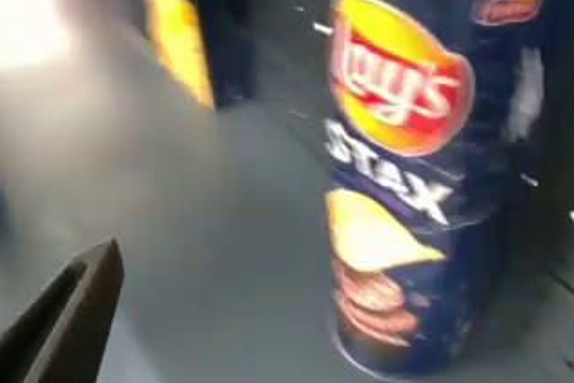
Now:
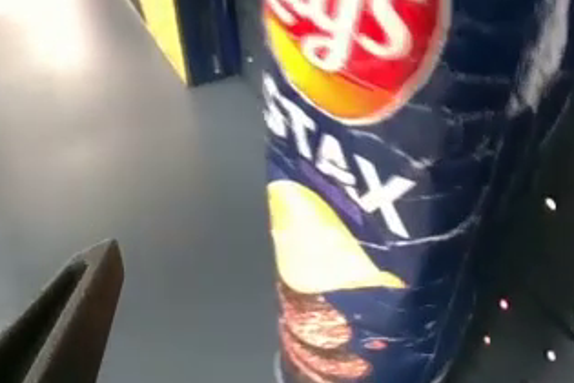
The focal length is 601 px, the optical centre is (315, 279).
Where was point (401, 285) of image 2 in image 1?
[443, 258]
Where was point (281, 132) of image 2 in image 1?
[345, 159]
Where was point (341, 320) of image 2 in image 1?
[395, 287]
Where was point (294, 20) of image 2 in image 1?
[365, 94]
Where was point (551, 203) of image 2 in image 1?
[534, 181]
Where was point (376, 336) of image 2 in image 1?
[423, 298]
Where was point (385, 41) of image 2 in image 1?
[433, 109]
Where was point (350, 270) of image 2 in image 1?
[402, 251]
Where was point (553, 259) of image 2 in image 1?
[539, 226]
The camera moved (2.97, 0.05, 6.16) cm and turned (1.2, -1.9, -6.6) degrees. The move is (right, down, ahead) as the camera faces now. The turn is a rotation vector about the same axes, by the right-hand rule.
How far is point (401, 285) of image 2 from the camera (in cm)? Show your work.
In image 1: (443, 258)
Lens distortion: small
With the camera's turn undone = (443, 258) rotated by (-1.2, 1.9, 6.6) degrees = (465, 287)
Shift in x = 465 - 401 = 64 px
Pixels from centre = 465 - 315 = 150 px
Depth = (focal length × move right - pixels from centre × move ahead) / shift = (601 × 2.97 - 150 × 6.16) / 64 = (1784.97 - 924) / 64 = 860.97 / 64 = 13.5 cm
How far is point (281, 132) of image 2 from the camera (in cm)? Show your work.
In image 1: (345, 159)
Lens distortion: small
With the camera's turn undone = (345, 159) rotated by (-1.2, 1.9, 6.6) degrees = (378, 177)
Shift in x = 378 - 281 = 97 px
Pixels from centre = 378 - 315 = 63 px
Depth = (focal length × move right - pixels from centre × move ahead) / shift = (601 × 2.97 - 63 × 6.16) / 97 = (1784.97 - 388.08) / 97 = 1396.89 / 97 = 14.4 cm
